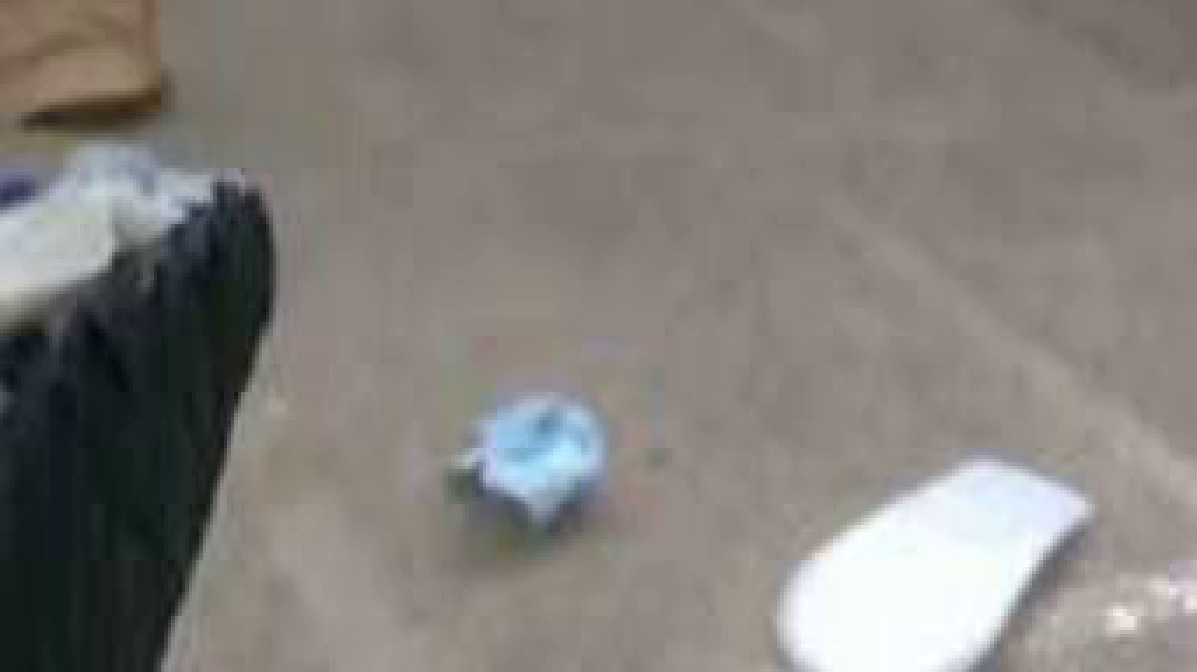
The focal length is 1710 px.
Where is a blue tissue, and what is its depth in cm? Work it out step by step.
Location: (537, 456)
Edges: (483, 421), (593, 488)
Apparent size = √((593 − 483)² + (488 − 421)²) = 129 px
True size ≈ 7.3 cm
Distance from the camera = focal length × true size / apparent size = 1710 × 7.3 / 129 = 96.8 cm
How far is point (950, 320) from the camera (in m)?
1.28
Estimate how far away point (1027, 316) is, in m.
1.30
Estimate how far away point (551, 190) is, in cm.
137.5
